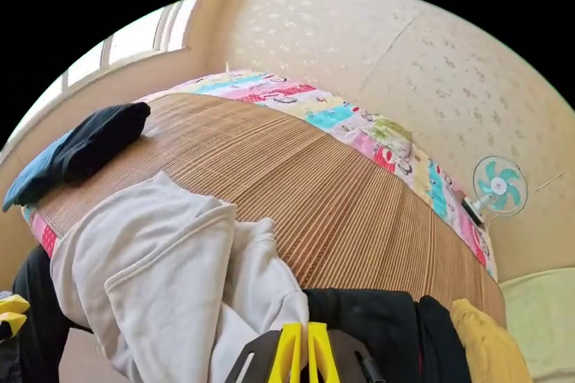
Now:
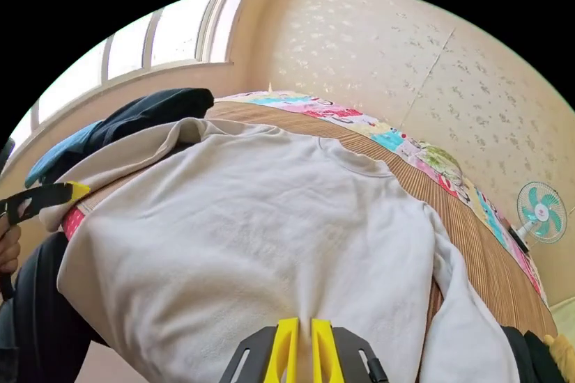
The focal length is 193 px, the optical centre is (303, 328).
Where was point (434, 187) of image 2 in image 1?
[359, 163]
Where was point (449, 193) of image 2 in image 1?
[380, 168]
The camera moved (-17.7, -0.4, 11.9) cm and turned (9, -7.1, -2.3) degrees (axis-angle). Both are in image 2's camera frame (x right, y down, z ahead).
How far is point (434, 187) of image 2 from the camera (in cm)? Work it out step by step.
Match in image 1: (359, 163)
Lens distortion: too large to triangulate
Depth by eye ≈ 50.6 cm
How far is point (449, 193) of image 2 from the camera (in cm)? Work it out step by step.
Match in image 1: (380, 168)
Lens distortion: too large to triangulate
Depth by eye ≈ 54.0 cm
